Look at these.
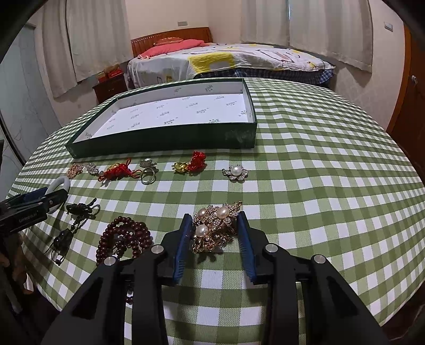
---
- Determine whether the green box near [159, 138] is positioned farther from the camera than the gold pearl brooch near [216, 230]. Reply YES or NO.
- YES
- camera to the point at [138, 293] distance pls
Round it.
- Around 5 centimeters
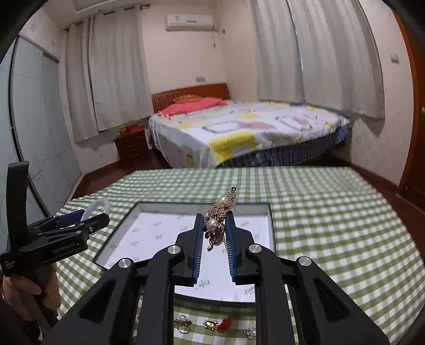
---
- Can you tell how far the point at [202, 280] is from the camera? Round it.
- Around 22 centimeters
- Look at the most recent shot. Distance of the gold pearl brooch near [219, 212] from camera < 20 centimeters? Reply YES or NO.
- YES
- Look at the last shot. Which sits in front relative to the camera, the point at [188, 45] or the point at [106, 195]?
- The point at [106, 195]
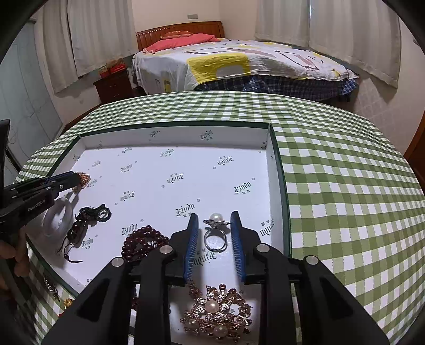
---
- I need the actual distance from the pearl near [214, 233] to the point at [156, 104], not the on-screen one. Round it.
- Around 37 centimeters
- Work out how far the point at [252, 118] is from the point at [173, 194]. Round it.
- Around 19 centimeters
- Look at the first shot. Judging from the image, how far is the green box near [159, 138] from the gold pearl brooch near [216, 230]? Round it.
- Around 13 centimeters
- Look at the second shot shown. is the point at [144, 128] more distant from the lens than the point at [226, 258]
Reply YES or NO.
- YES
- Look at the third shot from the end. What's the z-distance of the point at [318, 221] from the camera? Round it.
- Around 12 centimeters
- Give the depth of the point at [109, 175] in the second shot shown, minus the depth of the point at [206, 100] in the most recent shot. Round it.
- 160 centimeters
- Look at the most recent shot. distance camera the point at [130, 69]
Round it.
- Around 166 centimeters
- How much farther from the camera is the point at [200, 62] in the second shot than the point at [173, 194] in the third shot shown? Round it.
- 217 centimeters
